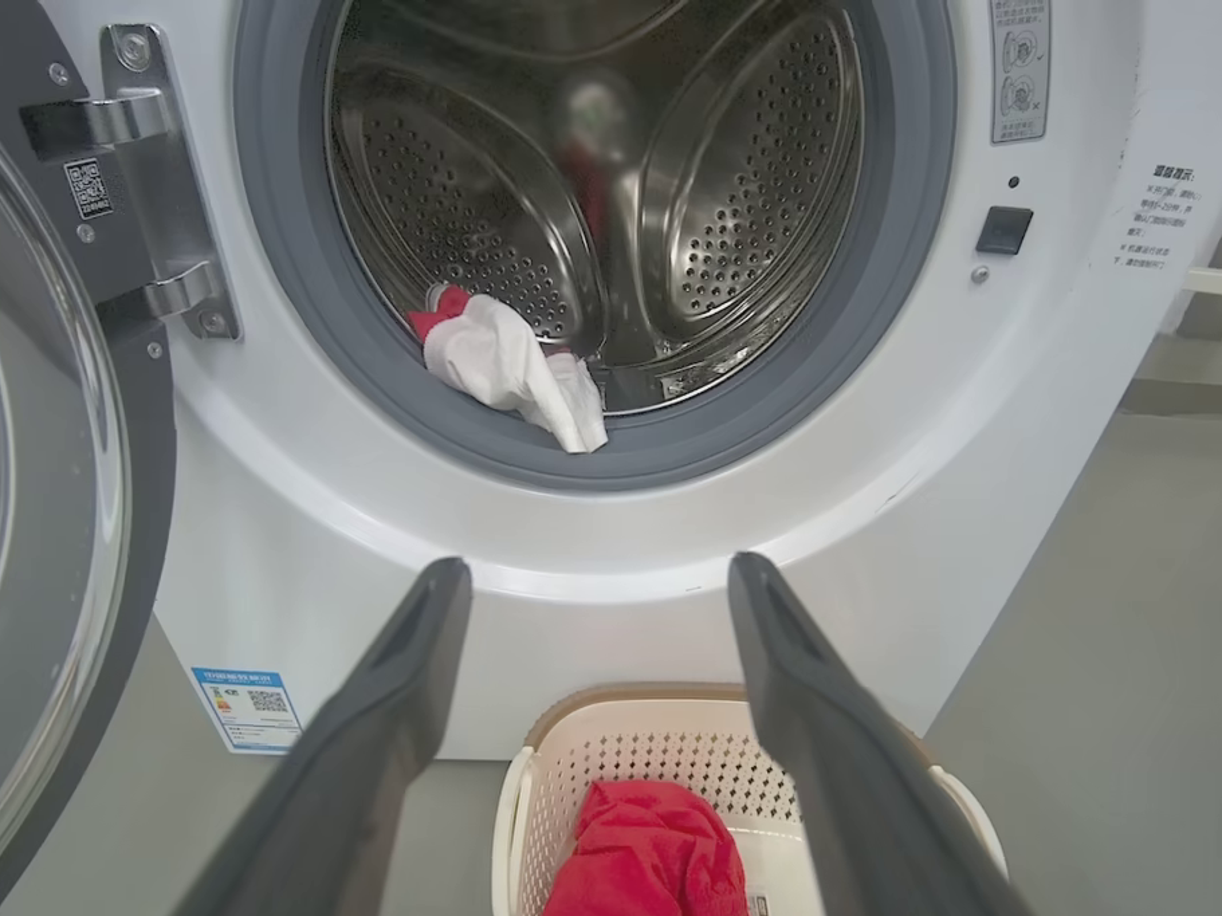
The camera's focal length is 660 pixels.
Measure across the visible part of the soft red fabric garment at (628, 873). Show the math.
Physical size ≈ 13.4 cm
Edge pixels: (560, 873), (742, 873)
Apparent size = 742 - 560 = 182 px
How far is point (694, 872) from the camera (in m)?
0.462
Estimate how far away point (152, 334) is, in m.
0.297
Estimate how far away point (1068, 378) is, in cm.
35.0
